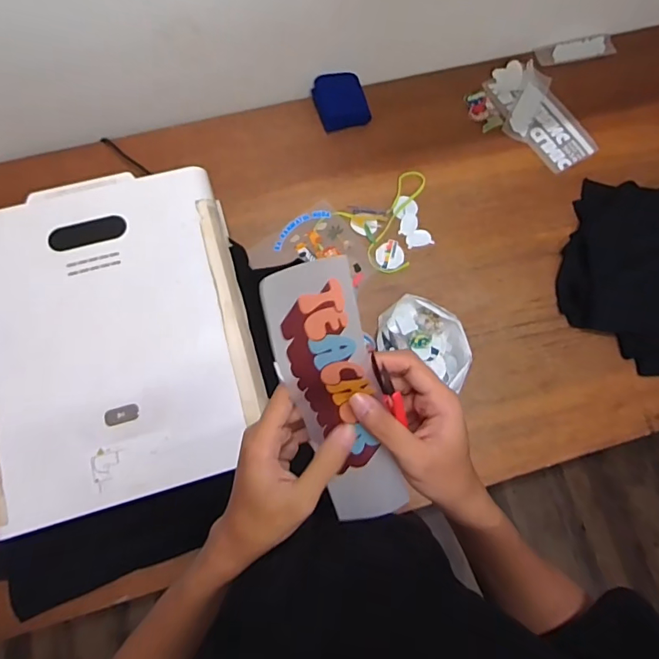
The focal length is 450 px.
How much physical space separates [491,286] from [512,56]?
1.963 feet

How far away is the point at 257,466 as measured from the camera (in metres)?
0.314

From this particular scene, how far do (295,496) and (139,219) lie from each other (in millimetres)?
596

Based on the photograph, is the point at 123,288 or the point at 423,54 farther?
the point at 423,54

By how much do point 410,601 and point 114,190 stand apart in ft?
2.442

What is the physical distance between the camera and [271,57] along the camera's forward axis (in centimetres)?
95.6

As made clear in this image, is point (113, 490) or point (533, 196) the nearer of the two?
point (113, 490)

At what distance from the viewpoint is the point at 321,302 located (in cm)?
29.9

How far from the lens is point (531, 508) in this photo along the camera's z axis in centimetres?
159.1

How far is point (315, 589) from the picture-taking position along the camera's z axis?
0.438m

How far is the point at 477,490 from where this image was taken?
33.8 centimetres

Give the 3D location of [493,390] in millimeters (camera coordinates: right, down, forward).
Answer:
(314, 117, 871)

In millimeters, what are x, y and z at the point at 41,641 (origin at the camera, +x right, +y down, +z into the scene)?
(-852, 923, 1346)

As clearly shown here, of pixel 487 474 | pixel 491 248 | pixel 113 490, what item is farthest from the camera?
pixel 491 248

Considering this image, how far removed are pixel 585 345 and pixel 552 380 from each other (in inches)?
4.29

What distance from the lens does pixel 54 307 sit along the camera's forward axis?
2.285 feet

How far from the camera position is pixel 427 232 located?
0.958 m

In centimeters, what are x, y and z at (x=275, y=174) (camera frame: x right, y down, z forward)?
(-12.0, -34.3, 100.1)

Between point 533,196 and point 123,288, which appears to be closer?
point 123,288

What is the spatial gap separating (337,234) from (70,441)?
608 mm

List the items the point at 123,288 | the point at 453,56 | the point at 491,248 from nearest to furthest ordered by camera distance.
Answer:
1. the point at 123,288
2. the point at 491,248
3. the point at 453,56

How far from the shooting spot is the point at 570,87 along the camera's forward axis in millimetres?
1093

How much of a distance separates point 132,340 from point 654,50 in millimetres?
1384
